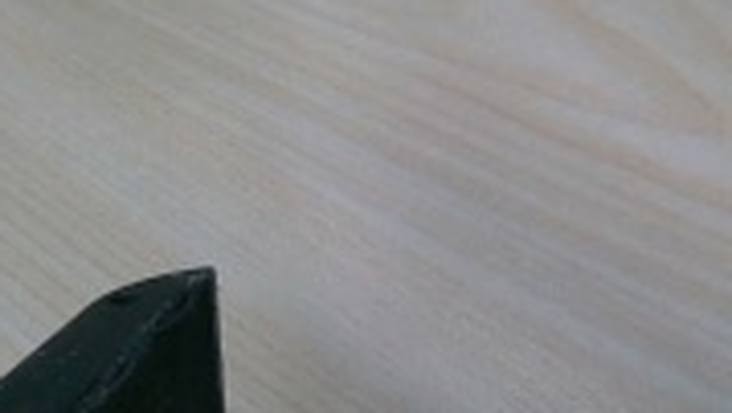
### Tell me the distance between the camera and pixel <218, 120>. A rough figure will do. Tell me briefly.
About 164 millimetres.

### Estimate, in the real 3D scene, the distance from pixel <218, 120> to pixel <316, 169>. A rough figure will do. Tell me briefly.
roughly 22 millimetres

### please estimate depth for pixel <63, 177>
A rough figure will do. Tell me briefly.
160 millimetres from the camera.

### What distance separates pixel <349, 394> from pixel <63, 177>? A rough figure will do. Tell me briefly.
About 66 millimetres, straight-line.

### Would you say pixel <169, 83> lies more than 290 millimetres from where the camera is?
No.

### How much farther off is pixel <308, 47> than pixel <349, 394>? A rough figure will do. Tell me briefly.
Around 43 millimetres deeper.

